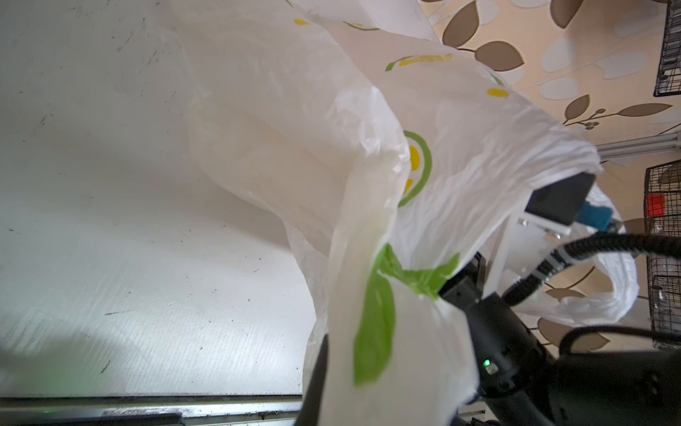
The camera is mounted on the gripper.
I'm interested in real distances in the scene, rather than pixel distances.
A straight line from pixel (186, 146) to pixel (156, 165) would be 1.2 inches long.
The camera is separated from pixel (615, 38) by 18.9 inches.
Comparing how far pixel (227, 396) and pixel (595, 370) are from the camera, the nearer is pixel (595, 370).
The range from the camera to pixel (186, 146) is 9.2 inches.
In camera coordinates, pixel (67, 76) has a depth of 7.3 inches.
From the lens, pixel (156, 165) is about 8.6 inches away.
In this image, the depth of pixel (603, 382) is roughly 4.4 inches.
